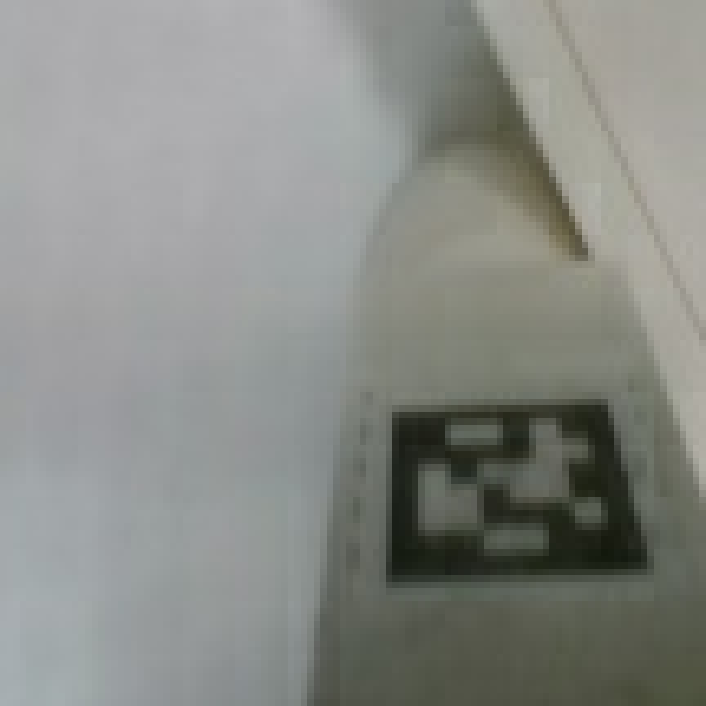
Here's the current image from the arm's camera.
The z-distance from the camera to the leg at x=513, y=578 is 77 millimeters.
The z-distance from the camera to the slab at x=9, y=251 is 150 millimeters.
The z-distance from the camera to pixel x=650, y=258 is 120 millimeters.
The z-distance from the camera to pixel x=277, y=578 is 159 millimeters.
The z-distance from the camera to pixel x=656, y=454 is 85 millimeters.
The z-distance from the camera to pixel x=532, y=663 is 71 millimeters.
